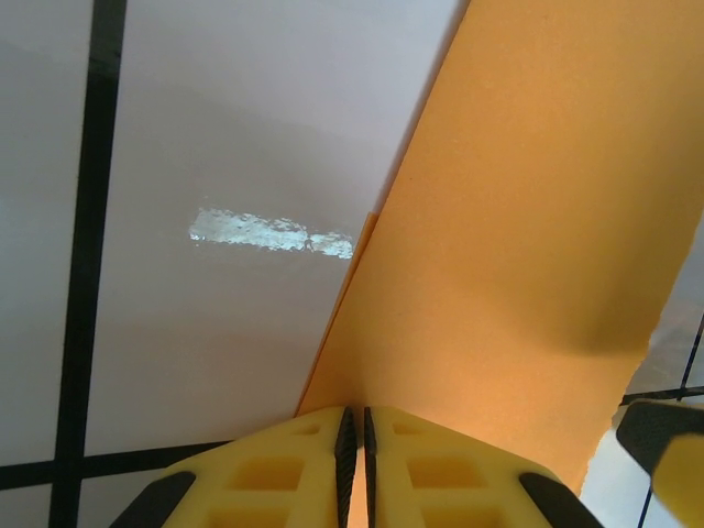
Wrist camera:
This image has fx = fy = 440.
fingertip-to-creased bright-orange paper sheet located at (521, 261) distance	5.6 cm
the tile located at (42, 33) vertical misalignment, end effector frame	Up: 7.5 cm
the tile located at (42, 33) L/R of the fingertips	Left
